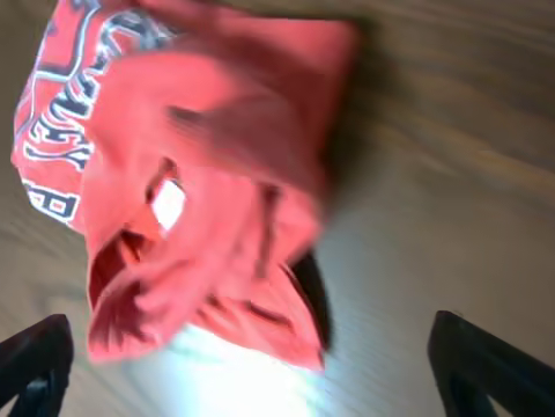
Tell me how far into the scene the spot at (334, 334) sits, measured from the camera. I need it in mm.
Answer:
246
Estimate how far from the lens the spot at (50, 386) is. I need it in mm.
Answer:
82
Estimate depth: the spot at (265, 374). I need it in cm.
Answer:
25.9
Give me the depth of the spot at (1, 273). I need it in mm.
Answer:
319
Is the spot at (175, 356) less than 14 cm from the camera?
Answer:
No.
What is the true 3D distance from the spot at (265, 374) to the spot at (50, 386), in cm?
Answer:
19.7
